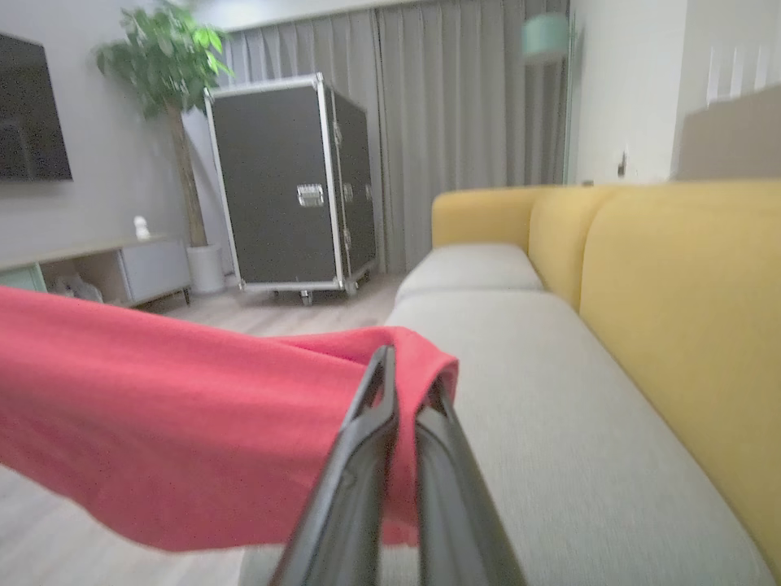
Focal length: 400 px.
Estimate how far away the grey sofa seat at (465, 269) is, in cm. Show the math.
Real span ≈ 55.7 cm
Edge pixels: (408, 274), (531, 264)
Span in the image = sqrt((531 - 408)^2 + (274 - 264)^2) = 123 px
Distance from the camera = focal length * real span / span in the image = 400 * 55.7 / 123 = 181.1 cm
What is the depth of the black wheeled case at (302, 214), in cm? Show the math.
Real span ≈ 118.1 cm
Edge pixels: (281, 80), (314, 290)
Span in the image = sqrt((314 - 281)^2 + (290 - 80)^2) = 213 px
Distance from the camera = focal length * real span / span in the image = 400 * 118.1 / 213 = 221.8 cm
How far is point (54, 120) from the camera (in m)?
2.075
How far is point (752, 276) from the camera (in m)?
0.468
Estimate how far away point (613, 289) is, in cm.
96.8
